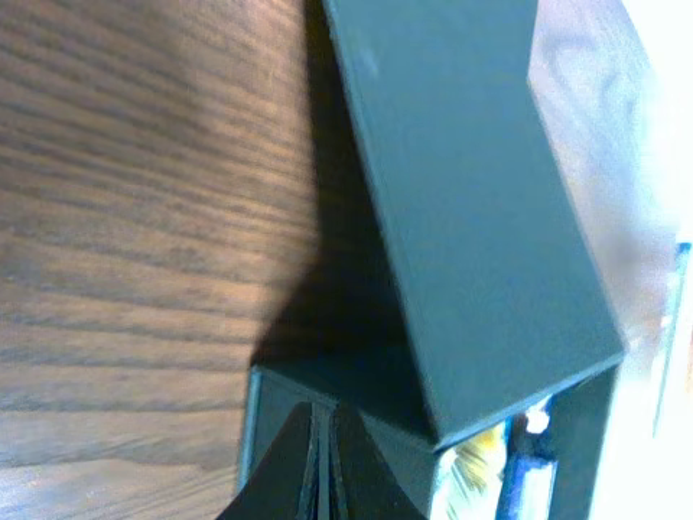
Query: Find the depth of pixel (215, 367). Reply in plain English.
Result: From the lens, pixel (215, 367) is about 165 mm away.
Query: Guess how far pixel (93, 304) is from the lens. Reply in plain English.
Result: The distance from the camera to pixel (93, 304) is 130 mm.
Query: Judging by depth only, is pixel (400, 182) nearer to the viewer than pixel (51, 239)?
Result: no
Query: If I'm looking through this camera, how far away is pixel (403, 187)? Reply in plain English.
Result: The z-distance from the camera to pixel (403, 187) is 151 mm.
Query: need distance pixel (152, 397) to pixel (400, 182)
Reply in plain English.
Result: Measured in 3D, the distance from pixel (152, 397) to pixel (400, 182) is 106 mm.
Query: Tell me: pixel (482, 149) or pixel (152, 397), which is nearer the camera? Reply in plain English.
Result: Out of pixel (482, 149) and pixel (152, 397), closest to the camera is pixel (152, 397).
